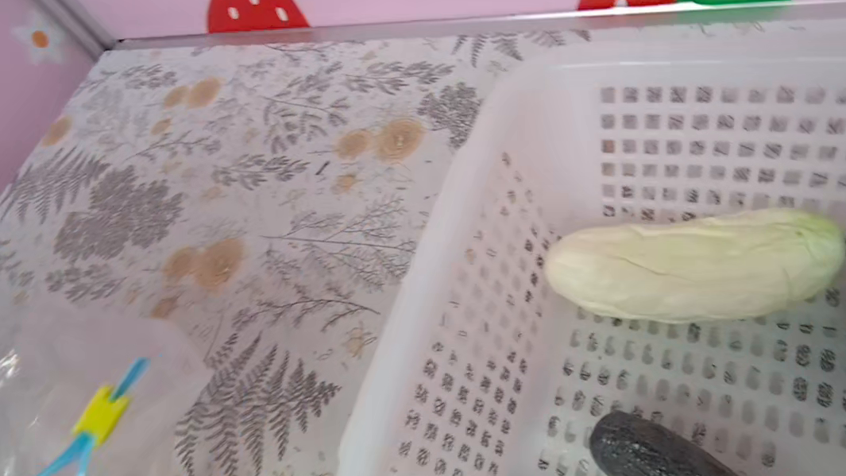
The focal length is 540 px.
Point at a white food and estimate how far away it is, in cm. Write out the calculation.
Pixel: (694, 264)
Endpoints: (691, 220), (702, 321)
Apparent size = √((702 - 691)² + (321 - 220)²) = 102 px
Real size ≈ 4.6 cm
Distance = focal length × real size / apparent size = 540 × 4.6 / 102 = 24.4 cm
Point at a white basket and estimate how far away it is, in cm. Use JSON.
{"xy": [423, 305], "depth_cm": 22.2}
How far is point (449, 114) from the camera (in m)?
0.422
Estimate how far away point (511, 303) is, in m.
0.273
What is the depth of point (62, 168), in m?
0.592
